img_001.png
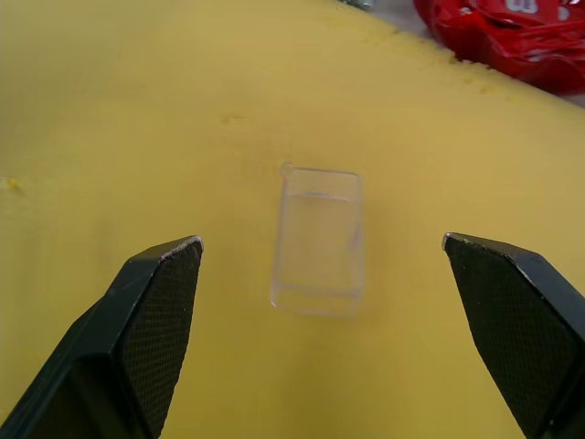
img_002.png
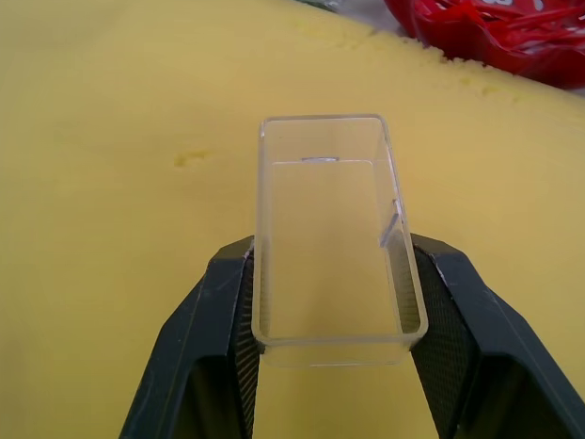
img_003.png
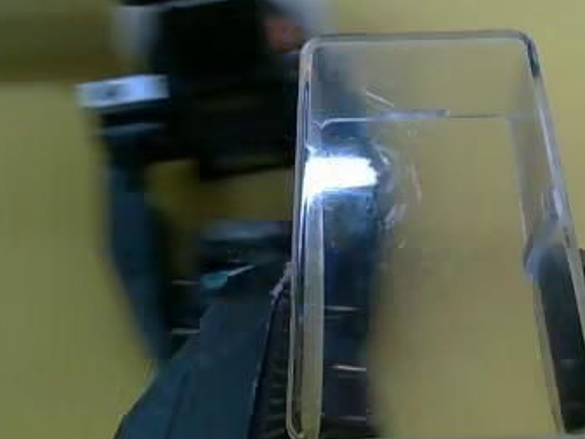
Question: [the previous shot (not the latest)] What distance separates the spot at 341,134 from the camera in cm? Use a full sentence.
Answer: The distance between the lens and the spot at 341,134 is 11 centimetres.

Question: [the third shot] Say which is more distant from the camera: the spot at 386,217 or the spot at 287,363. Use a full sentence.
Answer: Between the spot at 386,217 and the spot at 287,363, the greater distance from the camera belongs to the spot at 386,217.

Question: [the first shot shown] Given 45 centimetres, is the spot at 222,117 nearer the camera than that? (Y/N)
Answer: Y

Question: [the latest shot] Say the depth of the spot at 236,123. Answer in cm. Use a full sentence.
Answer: In camera coordinates, the spot at 236,123 has a depth of 19 centimetres.

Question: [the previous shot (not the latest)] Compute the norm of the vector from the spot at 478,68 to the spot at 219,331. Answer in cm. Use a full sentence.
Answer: Going straight from the spot at 478,68 to the spot at 219,331 covers 25 centimetres.

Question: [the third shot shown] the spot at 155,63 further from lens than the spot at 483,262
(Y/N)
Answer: Y

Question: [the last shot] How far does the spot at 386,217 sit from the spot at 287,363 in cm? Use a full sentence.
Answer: A string stretched from the spot at 287,363 to the spot at 386,217 would measure 3 centimetres.

